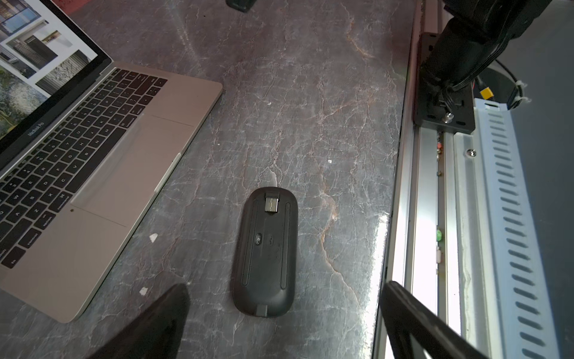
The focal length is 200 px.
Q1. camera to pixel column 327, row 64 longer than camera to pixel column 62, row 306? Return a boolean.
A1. true

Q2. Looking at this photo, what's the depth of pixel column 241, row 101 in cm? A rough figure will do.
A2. 30 cm

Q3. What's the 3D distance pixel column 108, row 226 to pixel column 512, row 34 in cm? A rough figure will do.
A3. 47 cm

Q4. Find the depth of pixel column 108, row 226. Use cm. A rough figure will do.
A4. 22 cm

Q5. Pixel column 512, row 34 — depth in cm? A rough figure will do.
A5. 21 cm

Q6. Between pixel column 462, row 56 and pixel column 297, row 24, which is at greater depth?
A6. pixel column 297, row 24

